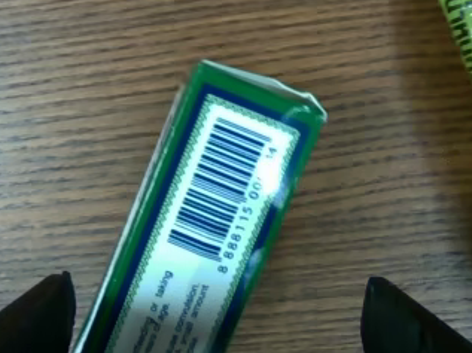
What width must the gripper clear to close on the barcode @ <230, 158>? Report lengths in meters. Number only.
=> 0.011
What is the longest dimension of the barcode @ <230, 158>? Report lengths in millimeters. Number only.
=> 26
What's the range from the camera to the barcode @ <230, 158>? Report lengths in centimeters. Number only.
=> 9.2
